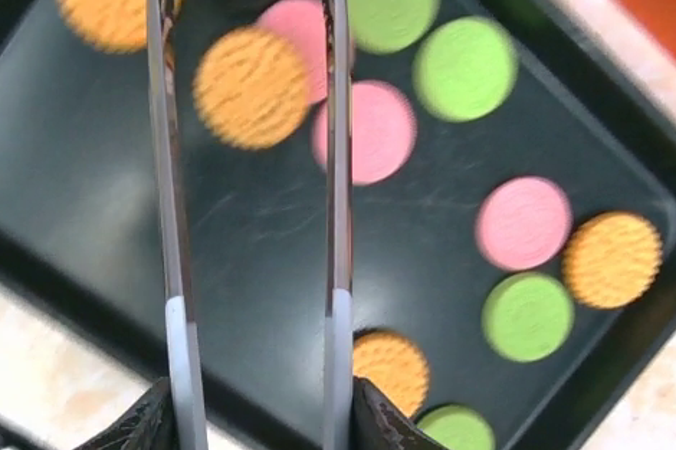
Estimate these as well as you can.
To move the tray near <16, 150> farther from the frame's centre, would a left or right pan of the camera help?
Right

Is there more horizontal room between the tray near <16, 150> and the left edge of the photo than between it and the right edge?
No

